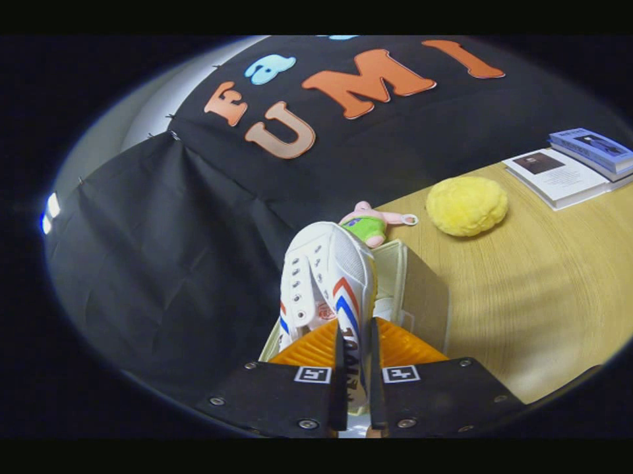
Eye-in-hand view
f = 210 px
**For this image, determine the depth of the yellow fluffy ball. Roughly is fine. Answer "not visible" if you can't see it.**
Roughly 22 cm from the viewpoint.

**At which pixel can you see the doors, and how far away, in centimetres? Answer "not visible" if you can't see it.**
not visible

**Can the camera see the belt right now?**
Nope.

